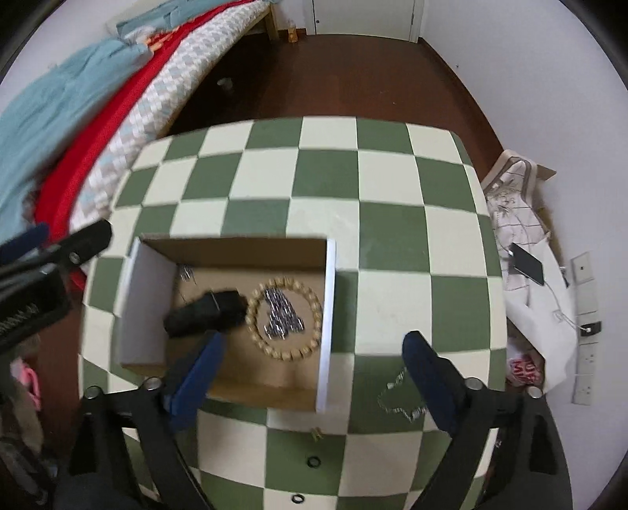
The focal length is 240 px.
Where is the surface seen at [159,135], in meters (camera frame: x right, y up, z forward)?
(-0.343, 0.295, 0.405)

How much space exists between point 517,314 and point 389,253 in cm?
43.1

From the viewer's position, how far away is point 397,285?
215 millimetres

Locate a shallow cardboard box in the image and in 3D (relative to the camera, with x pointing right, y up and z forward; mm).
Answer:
(328, 314), at (10, -29, 145)

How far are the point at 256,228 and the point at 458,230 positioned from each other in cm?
21.7

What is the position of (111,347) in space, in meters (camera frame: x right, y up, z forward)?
(-0.250, -0.101, 0.211)

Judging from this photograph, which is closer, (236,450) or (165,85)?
(236,450)

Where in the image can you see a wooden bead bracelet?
(256, 310)

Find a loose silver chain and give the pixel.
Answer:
(400, 400)

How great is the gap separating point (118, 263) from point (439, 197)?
40.7 cm

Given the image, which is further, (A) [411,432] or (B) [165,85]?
(B) [165,85]

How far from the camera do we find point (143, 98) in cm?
36.2

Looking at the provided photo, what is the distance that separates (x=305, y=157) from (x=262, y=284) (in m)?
0.159

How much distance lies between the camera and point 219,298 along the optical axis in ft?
0.597

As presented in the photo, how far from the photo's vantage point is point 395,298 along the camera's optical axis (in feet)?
0.693

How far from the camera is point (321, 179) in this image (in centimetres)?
25.6

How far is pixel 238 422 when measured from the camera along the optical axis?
0.606ft

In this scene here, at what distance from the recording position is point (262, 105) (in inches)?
36.43

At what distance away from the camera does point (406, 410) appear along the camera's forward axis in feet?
0.587

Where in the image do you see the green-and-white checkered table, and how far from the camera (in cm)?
(393, 243), 22.7 cm

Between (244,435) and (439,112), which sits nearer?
(244,435)
